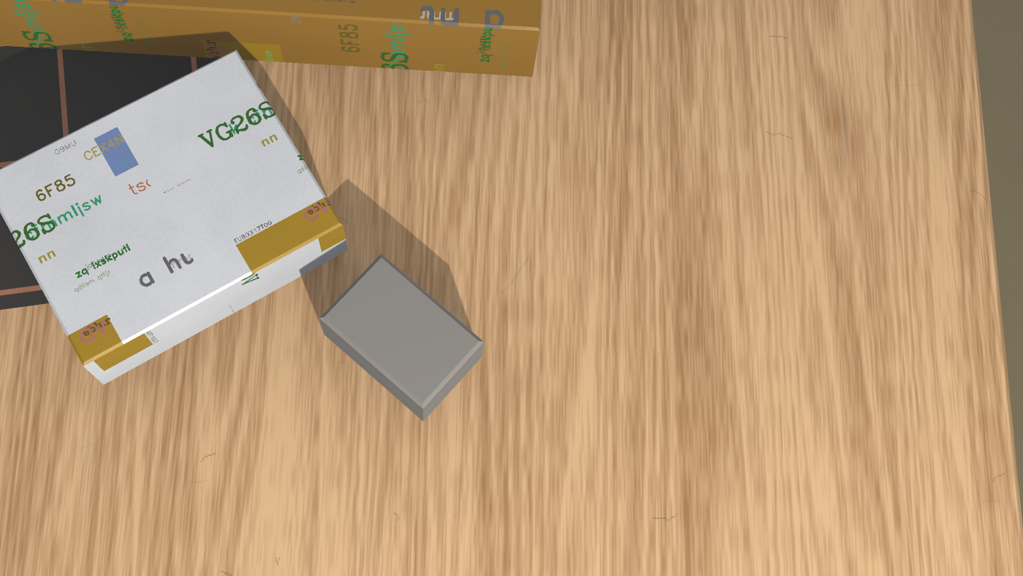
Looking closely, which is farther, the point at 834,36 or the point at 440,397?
the point at 834,36

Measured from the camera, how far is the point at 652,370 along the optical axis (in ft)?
1.393

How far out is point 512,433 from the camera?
416 millimetres

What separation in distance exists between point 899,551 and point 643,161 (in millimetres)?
152

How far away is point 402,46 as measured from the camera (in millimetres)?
433

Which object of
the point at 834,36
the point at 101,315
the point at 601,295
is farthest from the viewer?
the point at 834,36

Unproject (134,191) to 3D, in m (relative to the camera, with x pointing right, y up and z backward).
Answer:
(-0.117, 0.030, -0.403)

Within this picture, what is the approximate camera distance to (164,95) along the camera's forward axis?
41.3 cm

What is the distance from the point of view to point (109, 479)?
40.4cm

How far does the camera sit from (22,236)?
0.397 m

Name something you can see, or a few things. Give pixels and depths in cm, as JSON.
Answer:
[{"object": "block", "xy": [402, 337], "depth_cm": 40.0}]

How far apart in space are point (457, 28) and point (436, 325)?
97 millimetres

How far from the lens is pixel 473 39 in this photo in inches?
16.78

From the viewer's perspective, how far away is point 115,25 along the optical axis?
1.398 feet

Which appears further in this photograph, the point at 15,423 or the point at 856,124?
the point at 856,124

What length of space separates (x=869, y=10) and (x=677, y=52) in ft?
0.239

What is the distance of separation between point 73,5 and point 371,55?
96 mm

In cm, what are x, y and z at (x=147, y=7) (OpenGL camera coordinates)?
(-11.6, 8.9, -41.4)
